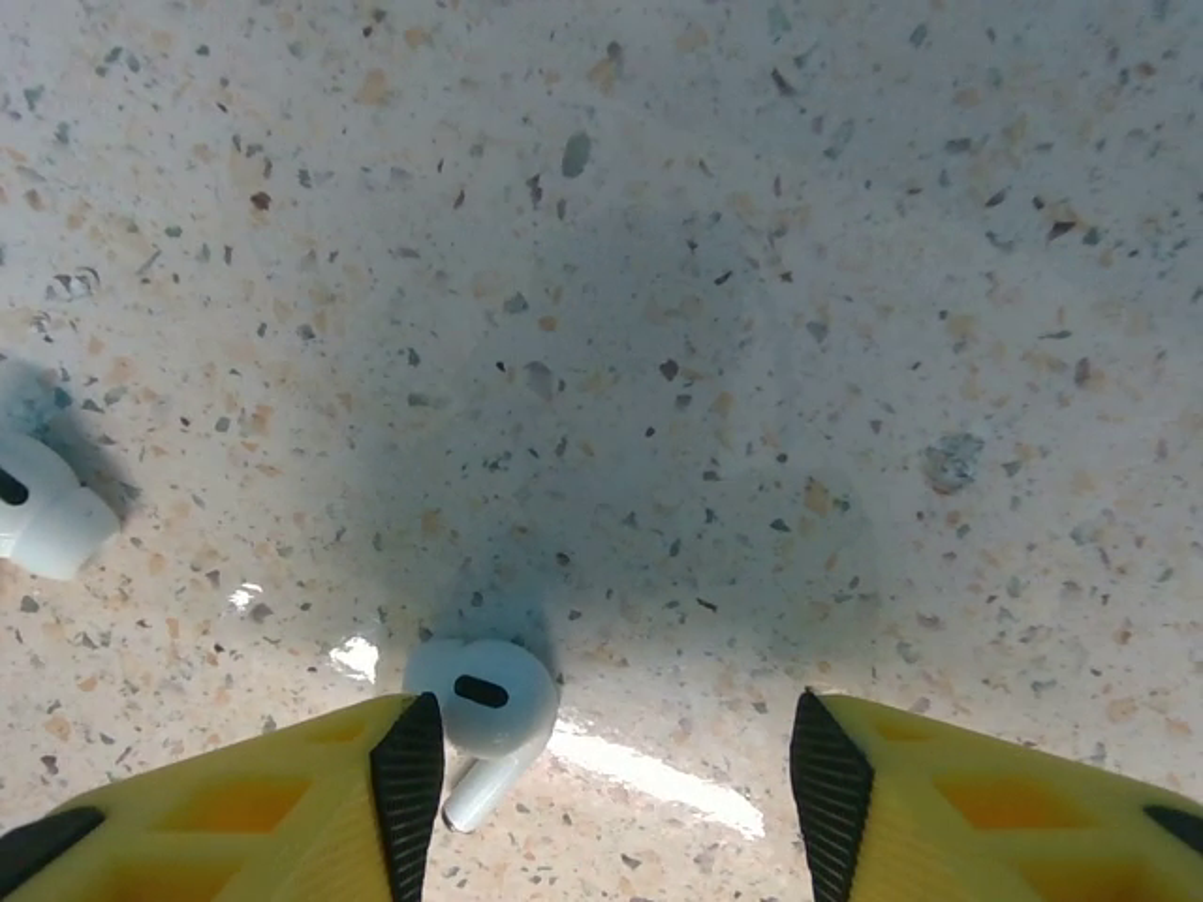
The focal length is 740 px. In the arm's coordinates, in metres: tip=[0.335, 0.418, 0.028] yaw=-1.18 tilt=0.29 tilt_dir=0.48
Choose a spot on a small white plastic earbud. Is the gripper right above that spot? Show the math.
Small white plastic earbud: pixel (499, 699)
Spot straight below the gripper: (617, 681)
Error right in the image ≈ -0.014 m
Error up in the image ≈ 0.005 m (measured parallel to the ground, though from here the point appears below the landing spot)
Image right, in the arm's axes = (cos(yaw), sin(yaw)) = (cos(-1.18), sin(-1.18)) = (0.381, -0.925)
Image up, in the arm's axes = (-sin(yaw), cos(yaw)) = (0.925, 0.381)
Move = error right × image right + error up × image up = -0.014 × (0.381, -0.925) + 0.005 × (0.925, 0.381) = (-0.001, 0.015) m
New position = tip + move = (0.335, 0.418) + (-0.001, 0.015) = (0.334, 0.433) m
Distance to move = √((-0.001)² + 0.015²) = 0.015 m
Lined up (within 0.02 m)? 0.015 < 0.02, so yes
